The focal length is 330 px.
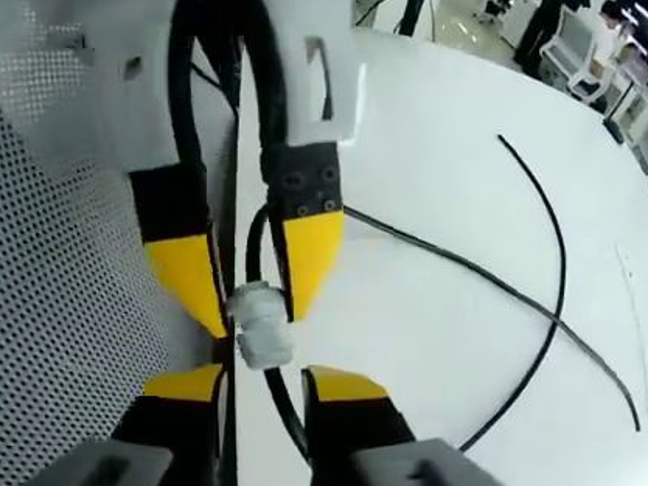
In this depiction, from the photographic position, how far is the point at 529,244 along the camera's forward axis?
0.330 metres

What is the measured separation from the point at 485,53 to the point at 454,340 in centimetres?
370.2

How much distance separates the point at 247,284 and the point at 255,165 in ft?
0.659

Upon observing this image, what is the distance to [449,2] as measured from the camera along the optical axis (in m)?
3.612

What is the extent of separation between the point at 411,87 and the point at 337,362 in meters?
0.387

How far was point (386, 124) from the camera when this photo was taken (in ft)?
1.197

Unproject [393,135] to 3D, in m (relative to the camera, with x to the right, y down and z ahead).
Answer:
(0.083, -0.121, 0.358)

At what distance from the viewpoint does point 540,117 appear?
0.520m

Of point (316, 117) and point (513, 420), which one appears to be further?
point (513, 420)

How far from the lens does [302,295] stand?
113 millimetres

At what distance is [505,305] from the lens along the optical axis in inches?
11.09

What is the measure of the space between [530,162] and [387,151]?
26.2 cm

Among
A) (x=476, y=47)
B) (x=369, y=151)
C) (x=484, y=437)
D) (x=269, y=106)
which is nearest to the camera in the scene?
(x=269, y=106)

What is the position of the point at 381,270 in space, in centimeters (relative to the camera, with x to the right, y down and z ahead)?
(4.8, 2.3, 26.8)

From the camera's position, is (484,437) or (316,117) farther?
(484,437)

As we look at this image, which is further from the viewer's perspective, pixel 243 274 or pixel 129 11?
pixel 243 274

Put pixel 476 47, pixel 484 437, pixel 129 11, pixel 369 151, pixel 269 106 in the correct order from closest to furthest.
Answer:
pixel 129 11
pixel 269 106
pixel 484 437
pixel 369 151
pixel 476 47

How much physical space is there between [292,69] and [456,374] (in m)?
0.249

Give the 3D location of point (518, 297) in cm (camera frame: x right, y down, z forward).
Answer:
(19.9, 5.6, 28.9)

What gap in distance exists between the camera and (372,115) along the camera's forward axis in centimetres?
36.8

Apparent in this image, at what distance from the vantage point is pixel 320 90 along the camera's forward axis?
0.087m

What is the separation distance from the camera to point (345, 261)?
26.4 centimetres
